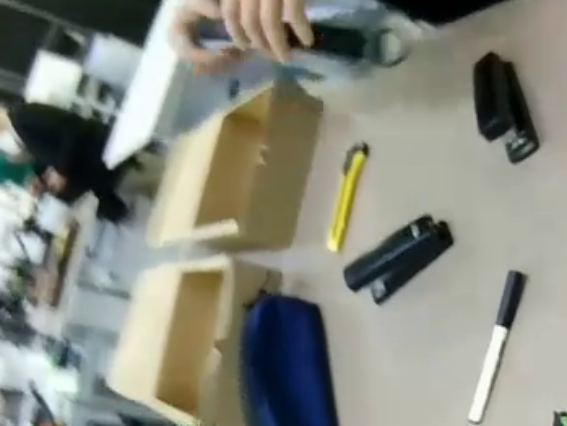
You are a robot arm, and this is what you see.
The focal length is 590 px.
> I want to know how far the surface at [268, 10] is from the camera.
21.1 inches
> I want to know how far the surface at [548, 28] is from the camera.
21.4 inches
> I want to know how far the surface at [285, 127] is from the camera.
34.0 inches
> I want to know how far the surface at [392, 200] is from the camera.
26.6 inches
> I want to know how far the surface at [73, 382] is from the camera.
90.0 inches
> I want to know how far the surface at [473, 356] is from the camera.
19.7 inches
